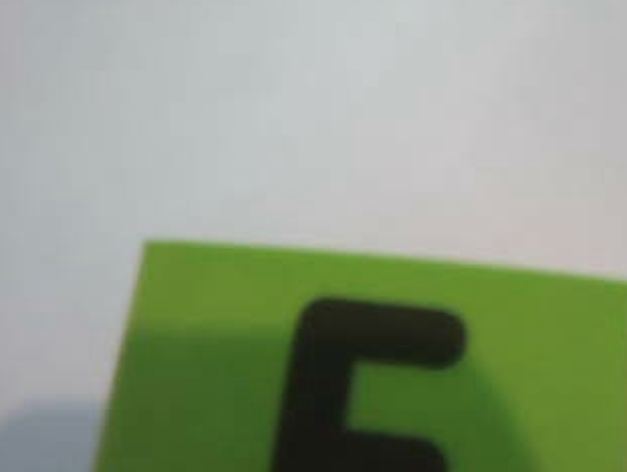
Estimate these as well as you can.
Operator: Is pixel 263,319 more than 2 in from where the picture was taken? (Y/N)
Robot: Y
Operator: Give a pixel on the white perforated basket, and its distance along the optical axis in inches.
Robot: I can't tell, because I don't see any white perforated basket.
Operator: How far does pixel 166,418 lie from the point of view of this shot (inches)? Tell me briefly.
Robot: About 3.5 in.
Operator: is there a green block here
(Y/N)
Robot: Y
